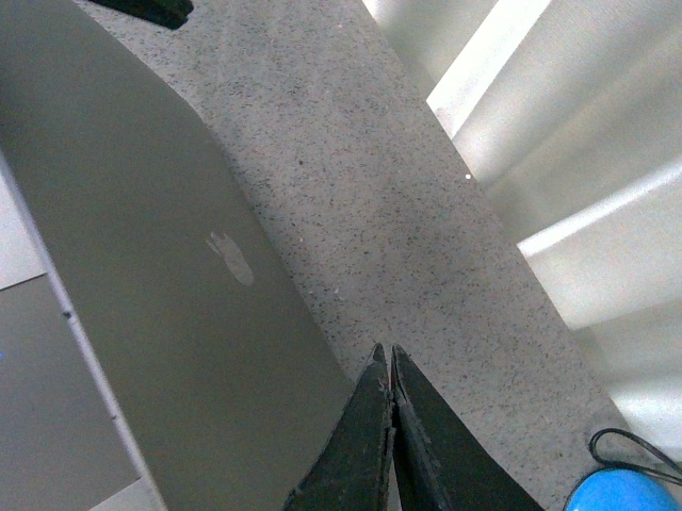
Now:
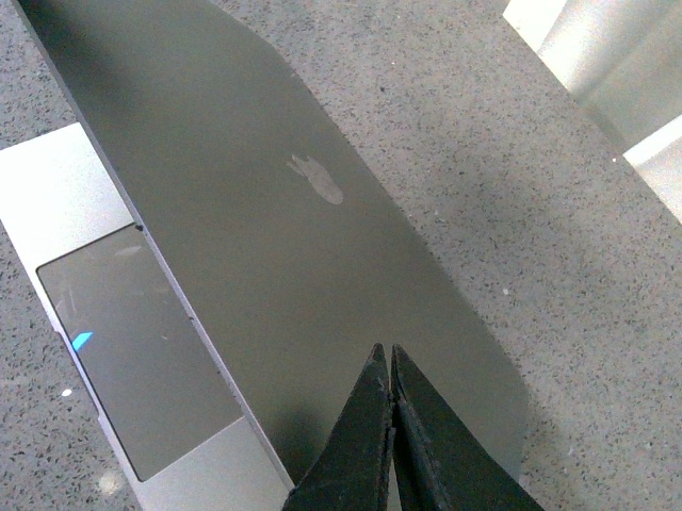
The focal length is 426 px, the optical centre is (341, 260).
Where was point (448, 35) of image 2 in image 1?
[371, 115]
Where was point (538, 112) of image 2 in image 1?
[446, 198]
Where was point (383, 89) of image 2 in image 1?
[301, 163]
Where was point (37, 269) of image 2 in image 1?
out of view
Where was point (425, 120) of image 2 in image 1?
[338, 197]
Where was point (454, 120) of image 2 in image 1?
[366, 199]
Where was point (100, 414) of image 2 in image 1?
out of view
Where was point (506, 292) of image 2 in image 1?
hidden
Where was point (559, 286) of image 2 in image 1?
[444, 370]
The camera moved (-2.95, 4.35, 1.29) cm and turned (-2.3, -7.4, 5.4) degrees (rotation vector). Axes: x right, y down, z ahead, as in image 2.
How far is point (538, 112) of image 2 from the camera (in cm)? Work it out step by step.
In image 1: (446, 198)
Lens distortion: small
Without the rotation = (446, 198) rotated by (2.3, 7.4, -5.4) degrees = (500, 165)
Disparity in y = 165 - 112 = 53 px
Pixels from centre = 165 - 260 = -95 px
Depth = (focal length * move down - pixels from centre * move ahead) / disparity = (426 * 4.35 - (-95) * 1.29) / 53 = (1853.1 - (-122.55)) / 53 = 1975.65 / 53 = 37.3 cm
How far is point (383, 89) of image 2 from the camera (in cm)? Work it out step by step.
In image 1: (301, 163)
Lens distortion: small
Without the rotation = (301, 163) rotated by (2.3, 7.4, -5.4) degrees = (346, 147)
Disparity in y = 147 - 89 = 58 px
Pixels from centre = 147 - 260 = -113 px
Depth = (focal length * move down - pixels from centre * move ahead) / disparity = (426 * 4.35 - (-113) * 1.29) / 58 = (1853.1 - (-145.77)) / 58 = 1998.87 / 58 = 34.5 cm
